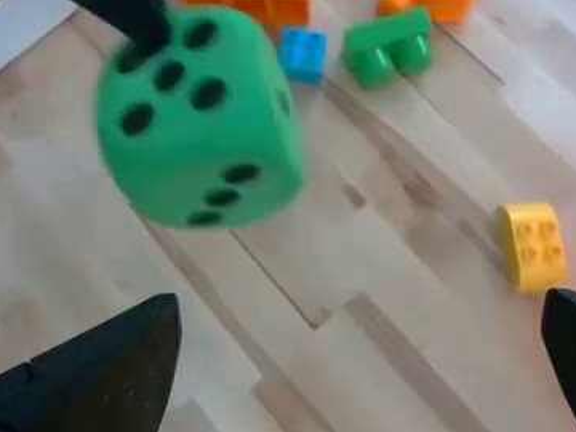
**How far in front of the tool tip does the green block located at 386,45 sit along the approach axis, ignoring sideways offset? I need it in cm. Just the number.**
30.1

**Robot self-check: advance 10 cm in gripper direction; still short of the small yellow block located at 528,221? Answer yes or no.**
Yes

**Is the small yellow block located at 528,221 left or right of the gripper, and by how much? I need it in cm.**
right 12.5

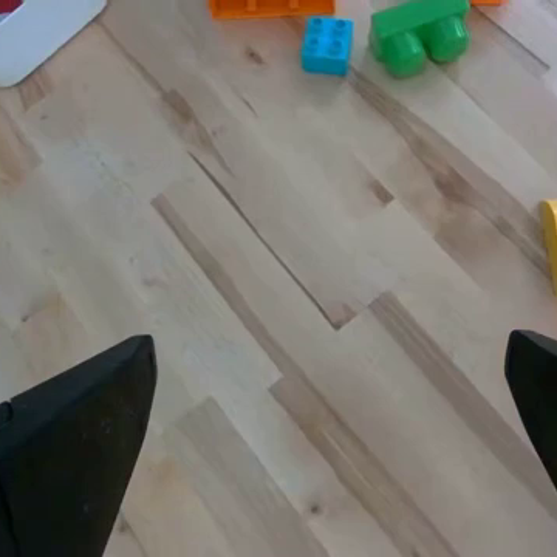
**How far in front of the tool tip does the green block located at 416,30 sit along the approach axis, ignoring sideways offset? I need it in cm. Just the number.**
27.6

**Is the green block located at 416,30 left or right of the gripper, and by how much? I need it in cm.**
right 7.0

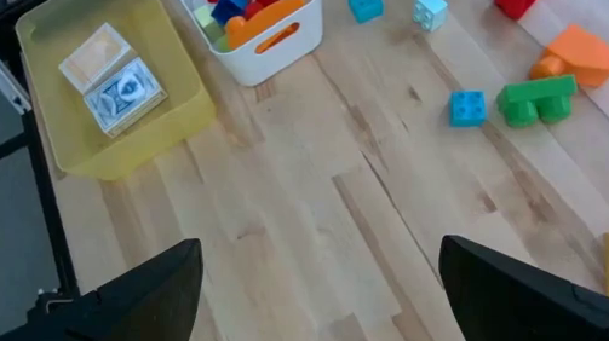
**How far in front of the tool tip does the orange block located at 576,55 sit along the approach axis, ignoring sideways offset? I need it in cm. Just the number.**
31.4

**Is the blue block located at 366,6 left or right of the gripper, and by how much? I need it in cm.**
right 7.5

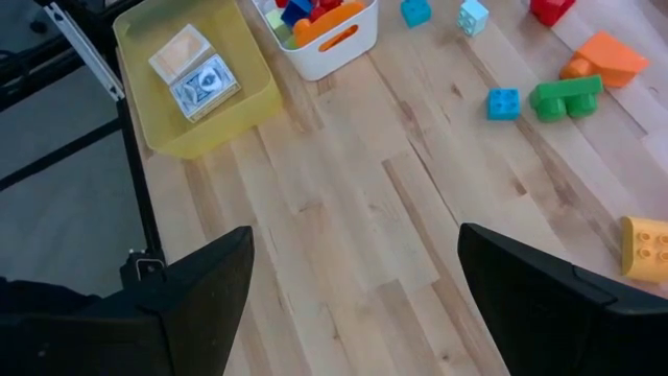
**How far in front of the tool tip does the orange block located at 603,57 sit along the approach axis, ignoring sideways offset? I need it in cm. Just the number.**
30.6

**Is the blue block located at 504,97 left or right of the gripper, and by how much? I need it in cm.**
right 19.2

